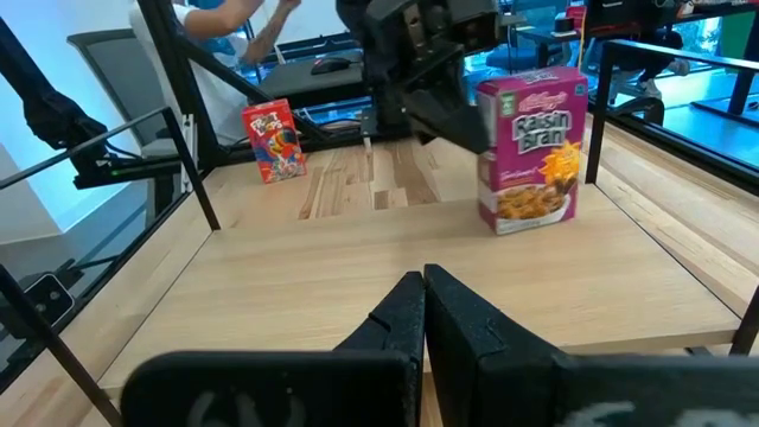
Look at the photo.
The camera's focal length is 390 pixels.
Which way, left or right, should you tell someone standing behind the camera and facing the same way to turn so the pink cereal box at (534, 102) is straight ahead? right
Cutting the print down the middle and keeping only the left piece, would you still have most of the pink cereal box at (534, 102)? no
